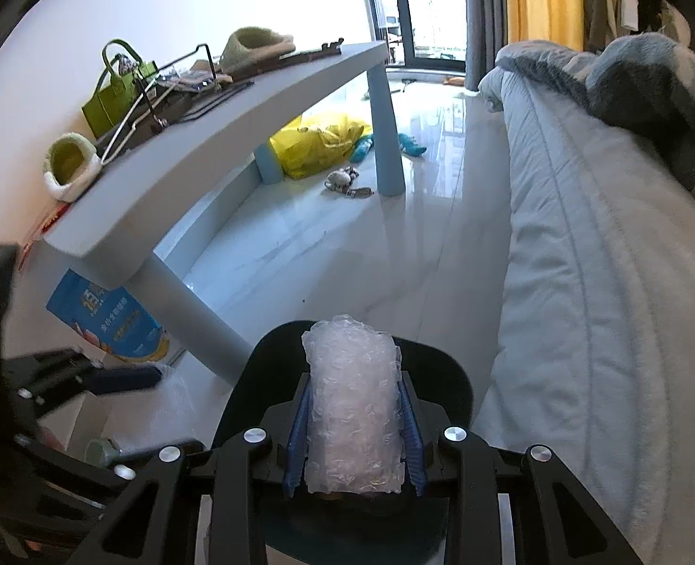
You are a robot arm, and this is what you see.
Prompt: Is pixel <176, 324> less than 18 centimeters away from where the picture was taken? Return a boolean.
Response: false

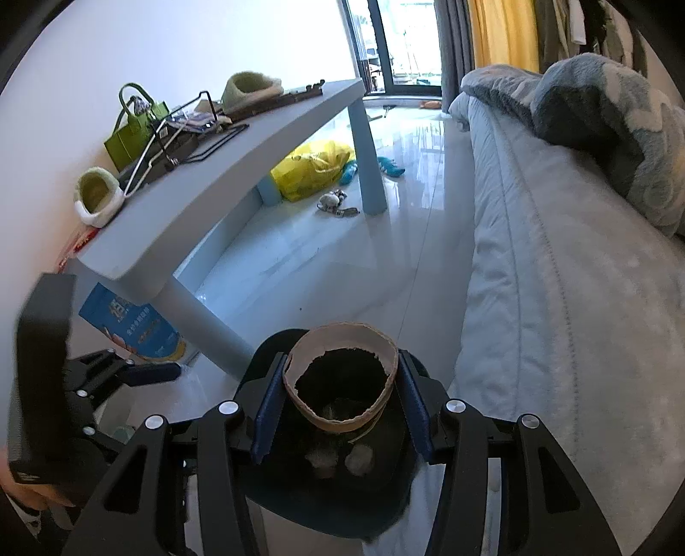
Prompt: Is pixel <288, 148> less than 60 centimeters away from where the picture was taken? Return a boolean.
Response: true

